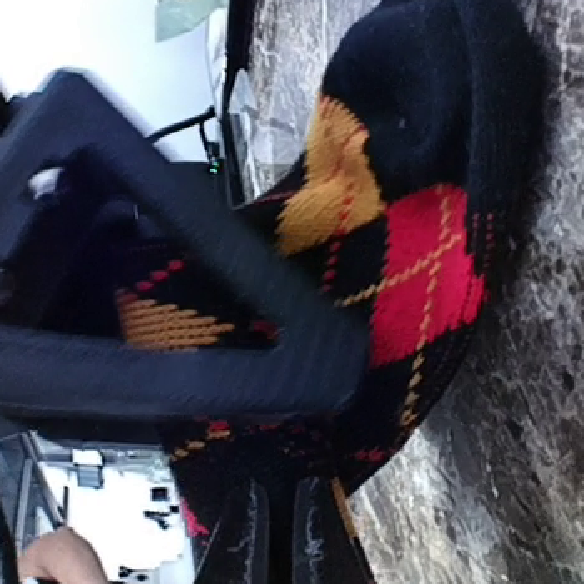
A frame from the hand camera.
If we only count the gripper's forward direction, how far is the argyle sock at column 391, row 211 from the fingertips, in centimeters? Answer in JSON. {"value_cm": 3.2}
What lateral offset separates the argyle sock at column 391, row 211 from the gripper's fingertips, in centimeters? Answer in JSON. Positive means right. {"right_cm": 2.0}
